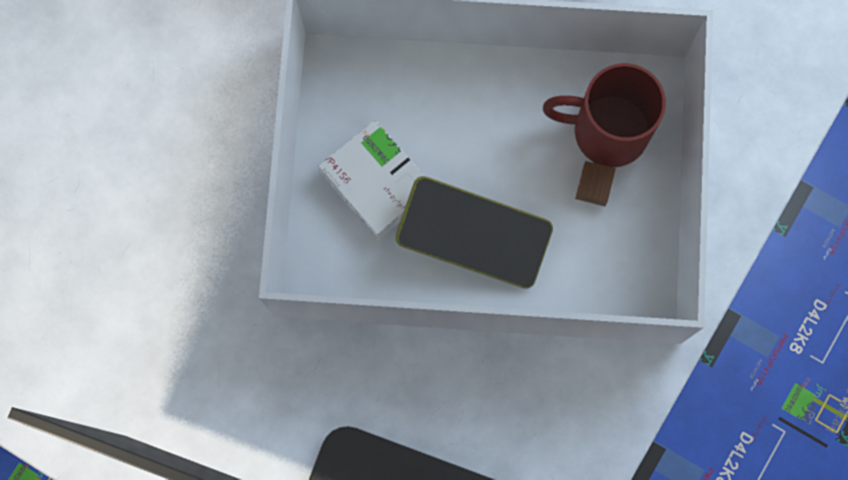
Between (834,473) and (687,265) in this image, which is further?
(834,473)

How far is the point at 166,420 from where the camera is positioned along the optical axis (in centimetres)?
132.6

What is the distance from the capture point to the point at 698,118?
1285 millimetres

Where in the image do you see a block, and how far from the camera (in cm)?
(595,183), 134.5 cm

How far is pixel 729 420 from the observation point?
2.093m

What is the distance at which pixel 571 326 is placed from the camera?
126.8cm

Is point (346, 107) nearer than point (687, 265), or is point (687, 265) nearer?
point (687, 265)

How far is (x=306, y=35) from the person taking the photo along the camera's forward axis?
4.590ft

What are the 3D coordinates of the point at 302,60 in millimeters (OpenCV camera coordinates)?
(-124, -183, 1388)

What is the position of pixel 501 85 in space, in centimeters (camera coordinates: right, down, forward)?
(7.9, -15.7, 138.6)

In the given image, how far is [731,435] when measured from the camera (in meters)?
2.089

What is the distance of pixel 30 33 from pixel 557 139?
0.553 metres

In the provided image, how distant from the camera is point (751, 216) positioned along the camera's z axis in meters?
1.360

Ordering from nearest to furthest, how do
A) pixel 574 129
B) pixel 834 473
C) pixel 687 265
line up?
pixel 687 265, pixel 574 129, pixel 834 473

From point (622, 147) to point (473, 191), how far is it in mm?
161

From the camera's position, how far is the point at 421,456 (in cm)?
130.7

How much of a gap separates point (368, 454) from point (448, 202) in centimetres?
25.4

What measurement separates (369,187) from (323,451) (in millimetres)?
260

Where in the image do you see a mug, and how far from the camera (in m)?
(616, 111), 1.375 m
